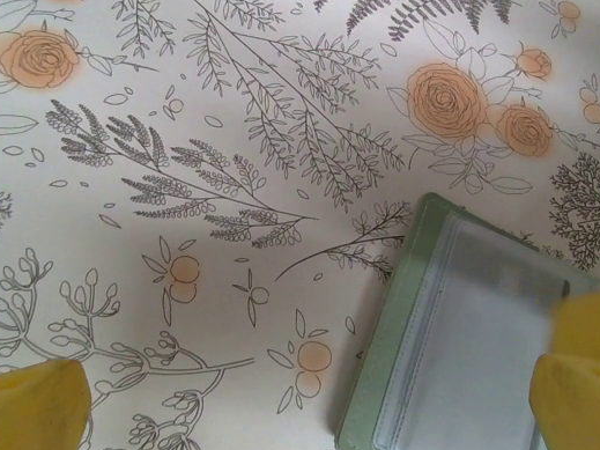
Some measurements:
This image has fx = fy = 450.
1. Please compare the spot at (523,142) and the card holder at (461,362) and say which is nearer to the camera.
The card holder at (461,362)
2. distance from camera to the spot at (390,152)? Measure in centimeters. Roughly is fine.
Approx. 20 centimeters
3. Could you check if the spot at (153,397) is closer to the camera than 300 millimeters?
Yes
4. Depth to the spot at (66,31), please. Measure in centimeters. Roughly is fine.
Approx. 18 centimeters
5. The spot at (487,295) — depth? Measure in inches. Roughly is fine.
Approx. 7 inches
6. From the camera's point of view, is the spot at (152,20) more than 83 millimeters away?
Yes
